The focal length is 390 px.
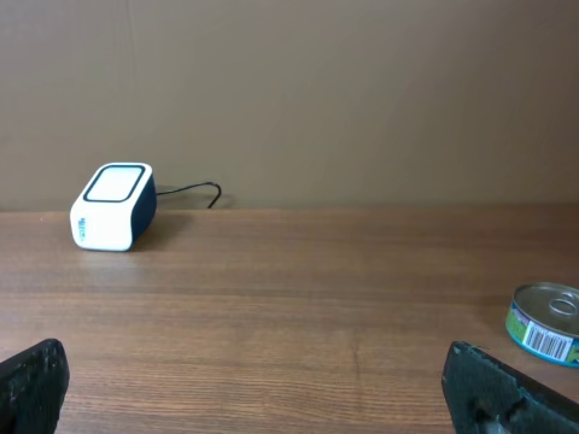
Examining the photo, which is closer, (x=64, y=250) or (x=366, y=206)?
(x=64, y=250)

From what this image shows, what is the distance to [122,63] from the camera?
558 mm

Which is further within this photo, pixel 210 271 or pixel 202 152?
pixel 202 152

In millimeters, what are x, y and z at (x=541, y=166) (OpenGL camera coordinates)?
(386, 77, -635)

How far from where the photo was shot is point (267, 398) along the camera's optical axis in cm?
31.0

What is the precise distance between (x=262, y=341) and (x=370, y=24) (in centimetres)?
44.4

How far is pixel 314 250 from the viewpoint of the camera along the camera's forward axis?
522mm

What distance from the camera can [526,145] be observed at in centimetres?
62.1

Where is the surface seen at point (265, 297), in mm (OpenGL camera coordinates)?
(-27, -88, -428)

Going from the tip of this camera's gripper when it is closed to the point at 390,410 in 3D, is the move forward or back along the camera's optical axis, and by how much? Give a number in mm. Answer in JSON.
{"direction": "forward", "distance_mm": 209}

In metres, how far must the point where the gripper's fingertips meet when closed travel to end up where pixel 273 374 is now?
0.258

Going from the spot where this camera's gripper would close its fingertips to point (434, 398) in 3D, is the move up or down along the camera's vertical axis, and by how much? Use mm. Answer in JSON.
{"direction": "down", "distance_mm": 107}

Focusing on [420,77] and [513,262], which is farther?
[420,77]

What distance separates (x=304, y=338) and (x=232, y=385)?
0.084 metres

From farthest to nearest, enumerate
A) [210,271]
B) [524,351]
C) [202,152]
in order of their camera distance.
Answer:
[202,152]
[210,271]
[524,351]

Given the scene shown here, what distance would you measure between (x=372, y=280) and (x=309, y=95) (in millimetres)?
289

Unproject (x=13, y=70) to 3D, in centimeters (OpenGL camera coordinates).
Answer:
(-42.1, 22.4, -55.8)

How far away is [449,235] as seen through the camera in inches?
21.96

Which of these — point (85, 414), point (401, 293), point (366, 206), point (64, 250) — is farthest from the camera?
point (366, 206)

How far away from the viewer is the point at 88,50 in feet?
1.801

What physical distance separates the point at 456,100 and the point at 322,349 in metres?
0.429

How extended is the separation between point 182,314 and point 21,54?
1.560 ft

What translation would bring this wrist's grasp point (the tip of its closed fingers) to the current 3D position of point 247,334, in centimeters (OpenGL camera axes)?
(-3.2, -7.9, -28.0)

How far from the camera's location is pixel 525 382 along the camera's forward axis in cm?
7.4

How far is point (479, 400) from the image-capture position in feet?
0.275

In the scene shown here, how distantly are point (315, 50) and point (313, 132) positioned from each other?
0.117m

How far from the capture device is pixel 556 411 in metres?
0.066
